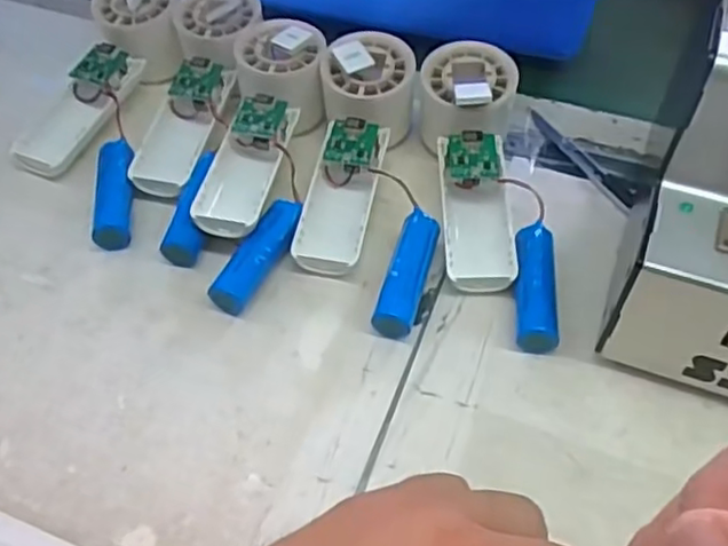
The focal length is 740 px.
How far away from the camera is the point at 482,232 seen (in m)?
0.413

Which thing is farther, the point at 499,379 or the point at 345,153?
the point at 345,153

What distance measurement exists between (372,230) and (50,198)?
0.647ft

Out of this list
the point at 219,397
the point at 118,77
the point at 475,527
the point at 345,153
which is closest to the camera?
the point at 475,527

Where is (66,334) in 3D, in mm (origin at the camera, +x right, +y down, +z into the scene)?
(-156, 33, 386)

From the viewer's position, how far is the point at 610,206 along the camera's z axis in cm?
44.8

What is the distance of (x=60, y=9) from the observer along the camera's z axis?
56.2 cm

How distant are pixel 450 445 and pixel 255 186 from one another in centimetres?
19.0

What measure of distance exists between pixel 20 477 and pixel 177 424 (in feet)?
0.244

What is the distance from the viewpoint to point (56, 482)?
1.106 ft

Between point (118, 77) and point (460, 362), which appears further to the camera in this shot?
point (118, 77)

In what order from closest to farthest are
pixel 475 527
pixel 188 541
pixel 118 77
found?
pixel 475 527 → pixel 188 541 → pixel 118 77

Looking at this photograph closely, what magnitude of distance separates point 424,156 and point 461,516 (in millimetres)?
284

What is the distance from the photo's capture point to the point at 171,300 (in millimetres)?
403

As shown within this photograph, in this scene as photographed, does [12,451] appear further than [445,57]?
No

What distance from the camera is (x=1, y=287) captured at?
40.6 centimetres

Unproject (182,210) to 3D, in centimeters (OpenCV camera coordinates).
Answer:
(-10.2, -3.6, 41.6)

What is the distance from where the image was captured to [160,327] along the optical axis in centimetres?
39.1

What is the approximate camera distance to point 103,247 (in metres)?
0.420

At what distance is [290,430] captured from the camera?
0.355 m

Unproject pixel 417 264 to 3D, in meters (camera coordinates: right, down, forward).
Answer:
(0.028, -0.004, 0.394)

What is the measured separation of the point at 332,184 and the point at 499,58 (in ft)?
0.414

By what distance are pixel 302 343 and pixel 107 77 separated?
22.7cm
